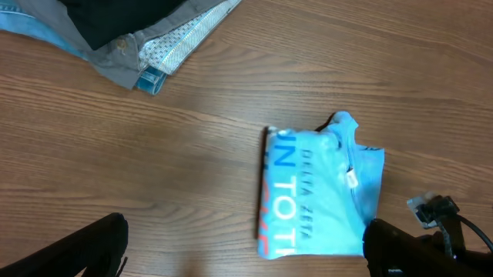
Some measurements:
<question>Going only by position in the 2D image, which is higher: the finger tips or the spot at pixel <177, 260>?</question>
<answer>In the 2D image, the finger tips appear higher than the spot at pixel <177, 260>.</answer>
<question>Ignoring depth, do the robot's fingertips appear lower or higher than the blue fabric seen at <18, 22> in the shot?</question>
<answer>In the shot, the robot's fingertips appear lower than the blue fabric seen at <18, 22>.</answer>
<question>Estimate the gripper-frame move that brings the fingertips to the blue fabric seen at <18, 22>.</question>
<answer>You'd move 31.2 cm left, 6.6 cm up and 30.1 cm forward.</answer>
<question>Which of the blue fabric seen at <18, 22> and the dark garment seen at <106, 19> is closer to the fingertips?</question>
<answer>Closer one's the dark garment.</answer>
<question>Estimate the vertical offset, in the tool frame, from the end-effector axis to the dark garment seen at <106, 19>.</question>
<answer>Shift 7.0 cm up.</answer>
